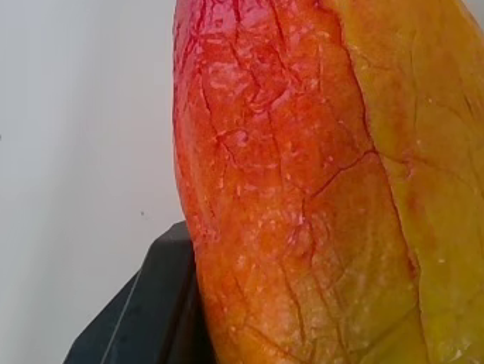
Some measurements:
farther of the point at [435, 0] and the point at [6, 292]	the point at [6, 292]
depth at the red-to-yellow mango at [368, 202]	2.3 inches
3D dist the red-to-yellow mango at [368, 202] to the point at [188, 351]	1.1 inches
depth of the point at [329, 179]	2.3 inches
camera depth of the point at [298, 123]	2.4 inches
the point at [188, 351] camera depth	2.6 inches
depth to the point at [447, 247]	2.2 inches
